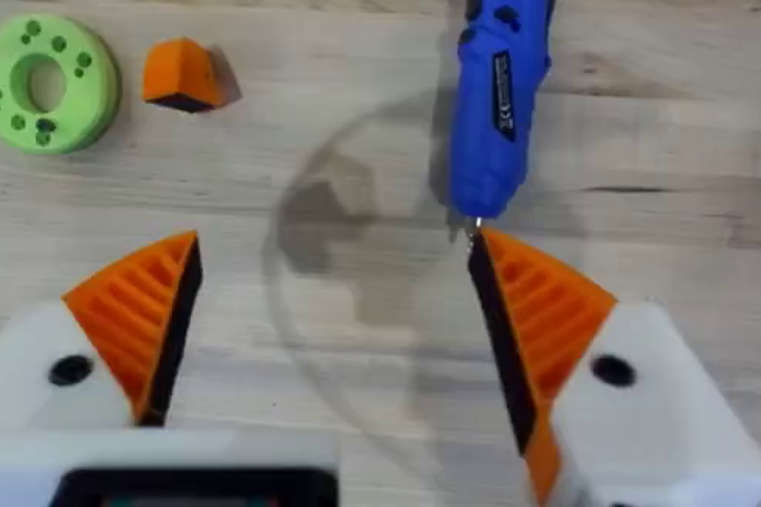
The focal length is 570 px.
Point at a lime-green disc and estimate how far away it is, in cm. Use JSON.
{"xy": [36, 39], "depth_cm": 35.9}
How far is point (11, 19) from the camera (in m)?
0.380
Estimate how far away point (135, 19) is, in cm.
37.4
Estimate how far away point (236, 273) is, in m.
0.388
